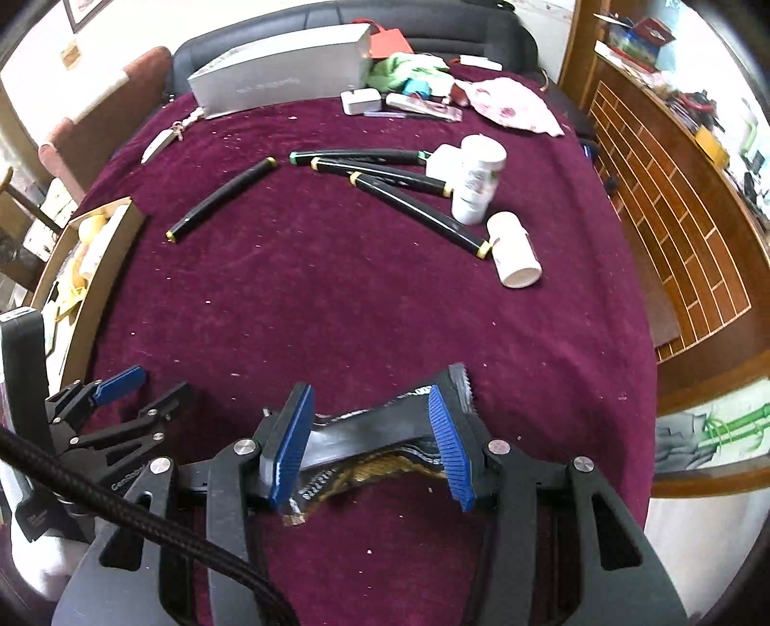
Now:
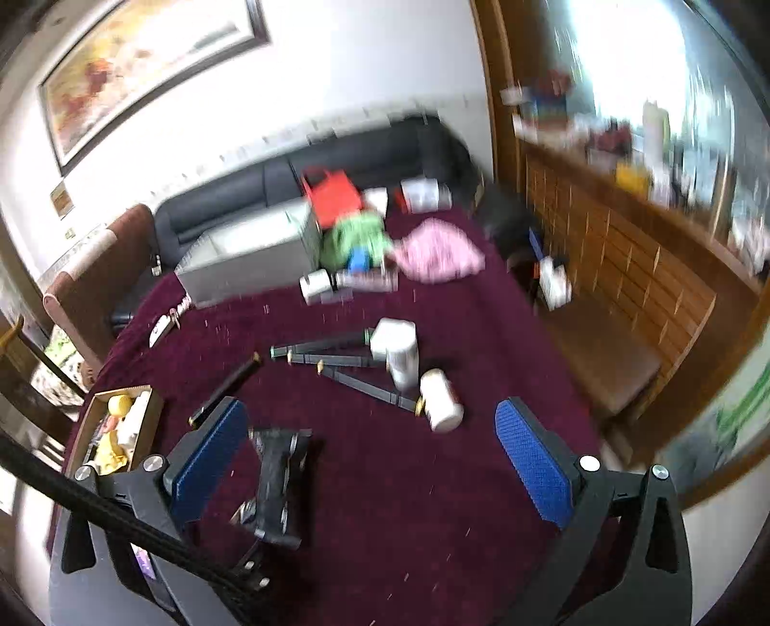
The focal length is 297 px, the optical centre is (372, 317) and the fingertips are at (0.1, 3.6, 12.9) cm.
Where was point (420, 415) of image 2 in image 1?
[485, 258]
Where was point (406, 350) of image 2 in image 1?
[488, 168]
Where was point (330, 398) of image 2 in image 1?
[364, 215]
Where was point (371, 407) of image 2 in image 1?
[418, 236]
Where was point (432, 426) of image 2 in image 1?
[500, 275]
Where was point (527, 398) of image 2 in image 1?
[608, 284]
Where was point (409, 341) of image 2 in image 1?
[495, 157]
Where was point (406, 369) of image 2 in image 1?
[479, 195]
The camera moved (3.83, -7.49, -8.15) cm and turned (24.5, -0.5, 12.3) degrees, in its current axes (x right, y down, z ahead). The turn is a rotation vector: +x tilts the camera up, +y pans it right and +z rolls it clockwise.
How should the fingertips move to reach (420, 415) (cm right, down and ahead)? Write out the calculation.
In image 1: (485, 258)
Lens distortion: small
With the camera's turn undone = (485, 258) rotated by (-24.5, 0.5, -12.3) degrees = (486, 363)
Parallax in x = 486 − 420 = 66 px
Pixels from centre = 486 − 372 = 114 px
Depth = (focal length × move right − pixels from centre × move ahead) ÷ parallax = (297 × 3.83 − 114 × (-8.15)) ÷ 66 = (1137.51 − (-929.1)) ÷ 66 = 2066.61 ÷ 66 = 31.3 cm
Right of the camera ≈ 5.4 cm
Down from the camera ≈ 10.8 cm
From the fingertips = (right, down, depth) − fingertips = (5.4, 10.8, 31.3) − (0.1, 3.6, 12.9) = (5.3, 7.2, 18.4) cm
Is that point where the fingertips would close? no
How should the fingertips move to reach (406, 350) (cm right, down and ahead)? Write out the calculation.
In image 1: (488, 168)
Lens distortion: too large to triangulate
Depth ≈ 29.3 cm
Right of the camera = (x − centre x) × depth ÷ focal length = (406 − 372) × 29.3 ÷ 297 = 3.4 cm
Down from the camera = (y − centre y) × depth ÷ focal length = (350 − 317) × 29.3 ÷ 297 = 3.3 cm
From the fingertips = (right, down, depth) − fingertips = (3.4, 3.3, 29.3) − (0.1, 3.6, 12.9) = (3.3, -0.3, 16.4) cm
Is that point where the fingertips would close? no
